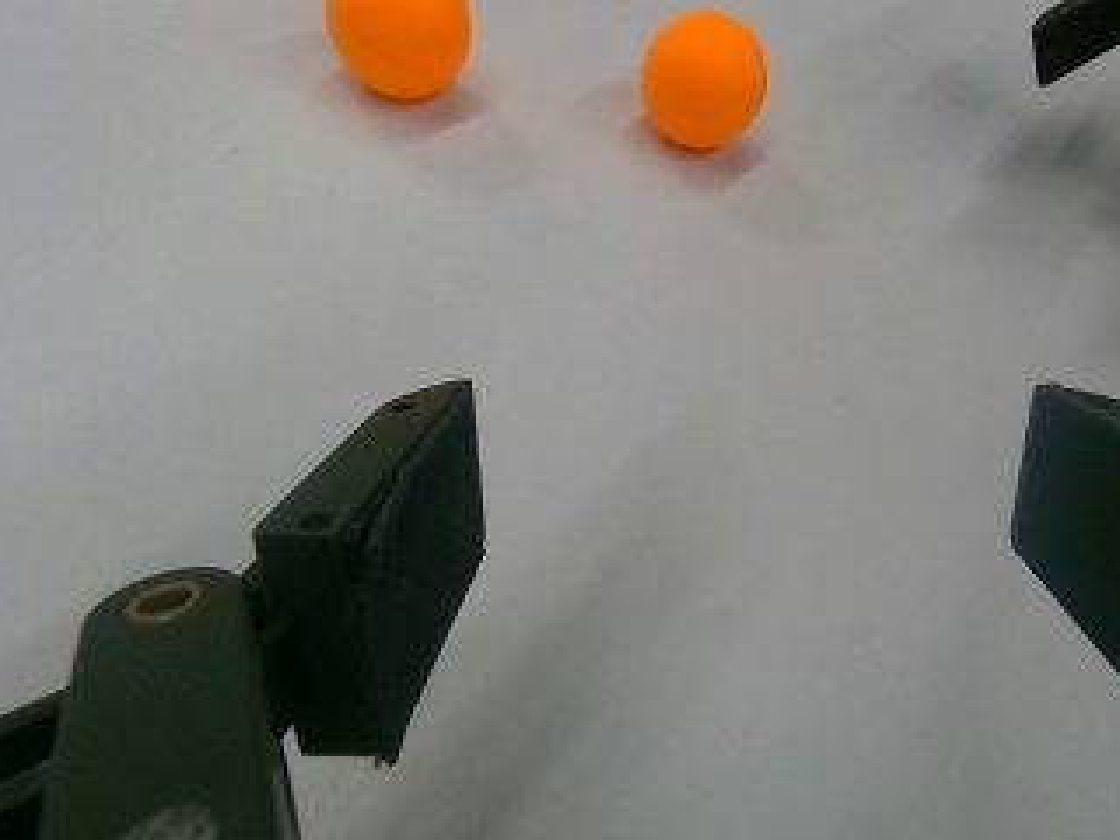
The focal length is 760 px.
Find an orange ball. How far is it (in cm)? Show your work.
Pixel: (705, 57)
Edges: (642, 80), (764, 80)
Apparent size = 764 - 642 = 122 px
Physical size ≈ 3.8 cm
Distance from the camera = focal length × physical size / apparent size = 760 × 3.8 / 122 = 23.7 cm
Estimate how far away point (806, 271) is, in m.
0.23
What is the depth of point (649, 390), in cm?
18.7
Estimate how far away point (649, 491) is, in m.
0.17
